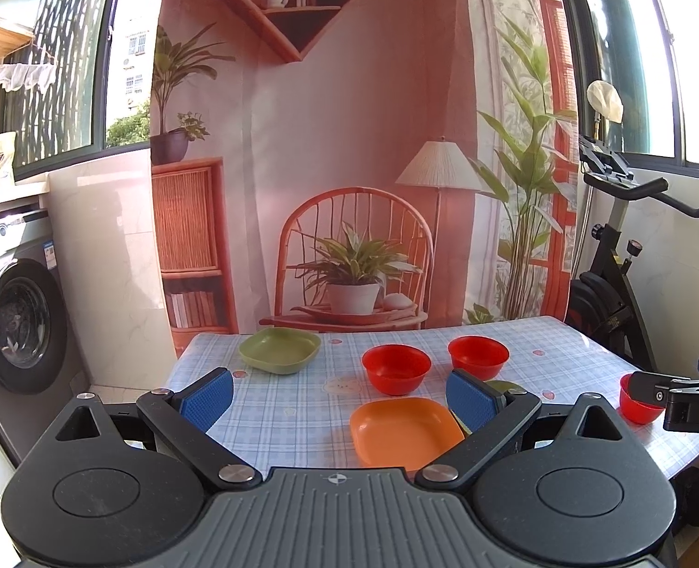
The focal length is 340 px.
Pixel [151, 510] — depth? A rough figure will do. 4 centimeters from the camera.
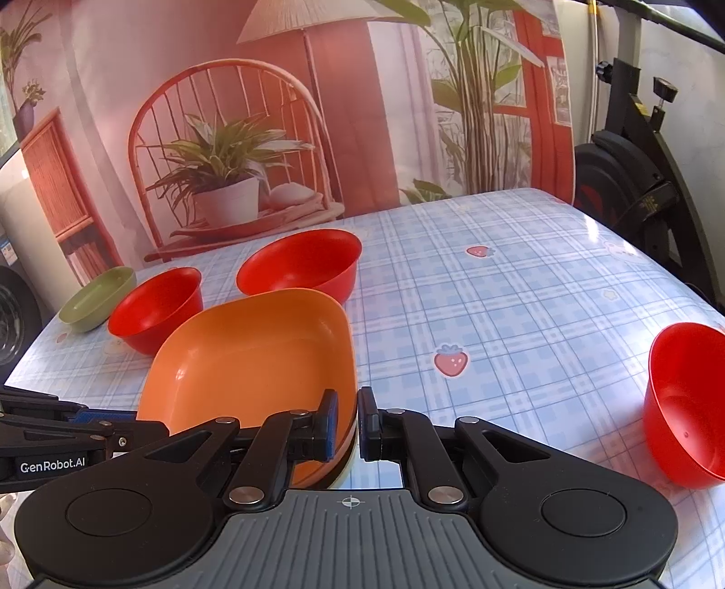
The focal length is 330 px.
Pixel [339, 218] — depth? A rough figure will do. 68 centimeters from the camera.
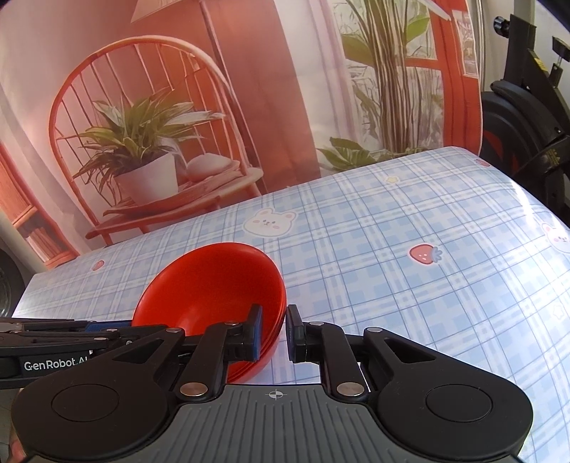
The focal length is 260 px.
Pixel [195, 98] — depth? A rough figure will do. 40 centimeters from the camera.
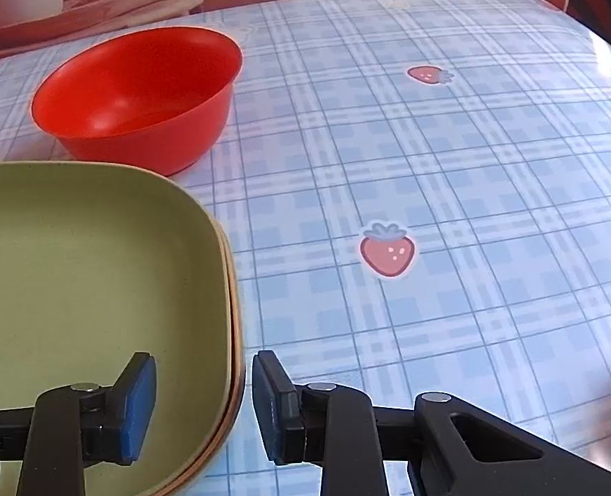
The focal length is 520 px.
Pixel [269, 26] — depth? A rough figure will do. 41 centimeters from the camera.
